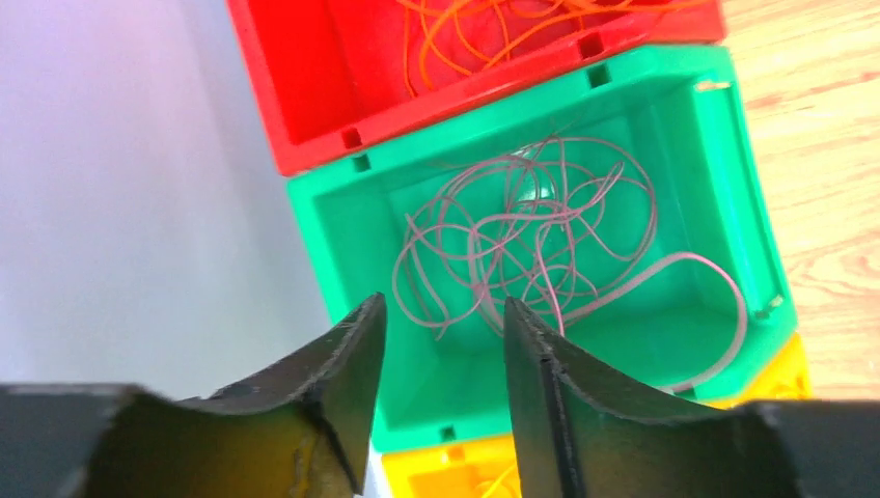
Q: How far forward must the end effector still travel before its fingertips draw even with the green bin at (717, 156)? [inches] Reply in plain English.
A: Moving straight along its axis, the tool tip reaches the level of the green bin at (717, 156) after 2.3 inches.
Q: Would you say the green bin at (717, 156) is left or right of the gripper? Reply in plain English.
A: The green bin at (717, 156) lies to the gripper's right.
